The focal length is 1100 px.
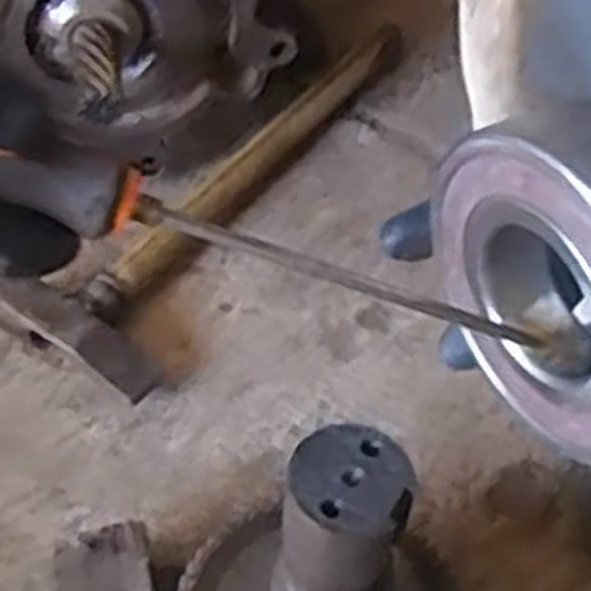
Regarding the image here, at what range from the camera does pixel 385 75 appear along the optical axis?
0.863 metres

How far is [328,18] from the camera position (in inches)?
36.21

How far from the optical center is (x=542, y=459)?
2.206 ft

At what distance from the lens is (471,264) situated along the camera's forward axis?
1.170 feet

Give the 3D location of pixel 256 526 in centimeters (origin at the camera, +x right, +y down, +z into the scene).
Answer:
(-1.8, 10.8, 51.5)

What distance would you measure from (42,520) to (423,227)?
35.7 cm

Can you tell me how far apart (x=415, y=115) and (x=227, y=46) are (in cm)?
18.1

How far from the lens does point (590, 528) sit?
64.1 centimetres

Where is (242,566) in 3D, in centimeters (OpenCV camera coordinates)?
(-2.4, 12.4, 50.3)

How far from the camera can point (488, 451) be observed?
67.8 centimetres

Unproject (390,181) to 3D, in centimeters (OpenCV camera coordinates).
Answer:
(6.8, -8.2, 79.8)

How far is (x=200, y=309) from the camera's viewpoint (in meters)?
0.721

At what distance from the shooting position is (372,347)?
0.716 meters

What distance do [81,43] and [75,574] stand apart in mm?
303

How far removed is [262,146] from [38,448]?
0.872 feet

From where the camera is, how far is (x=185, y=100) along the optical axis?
73.6 centimetres

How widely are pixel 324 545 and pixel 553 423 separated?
8.8cm
